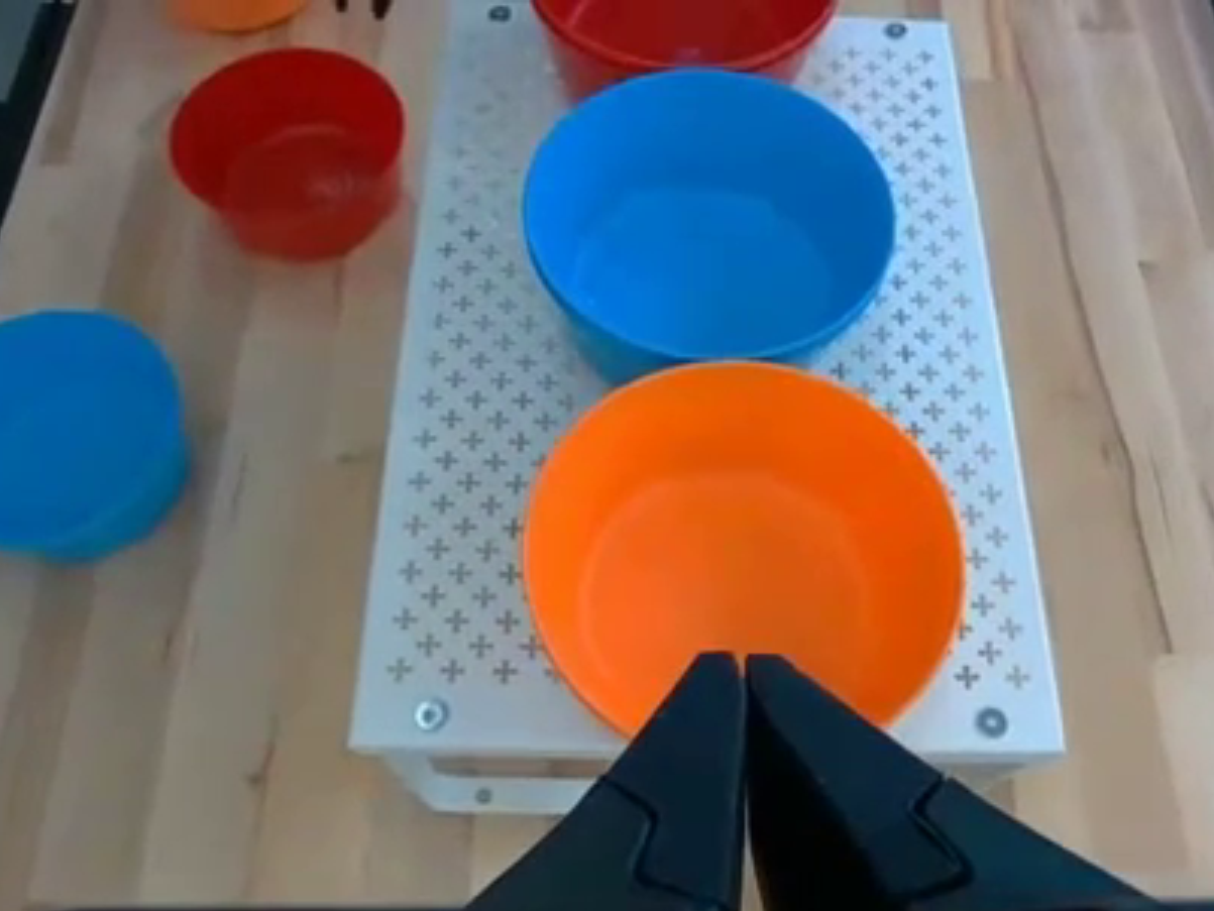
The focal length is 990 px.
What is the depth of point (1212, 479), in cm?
49.7
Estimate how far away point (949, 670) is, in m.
0.309
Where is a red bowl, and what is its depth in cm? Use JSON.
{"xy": [289, 125], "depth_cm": 54.7}
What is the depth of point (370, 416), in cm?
48.8
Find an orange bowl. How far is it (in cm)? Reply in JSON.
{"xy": [740, 513], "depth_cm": 29.6}
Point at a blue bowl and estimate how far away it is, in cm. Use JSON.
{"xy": [40, 428], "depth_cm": 46.8}
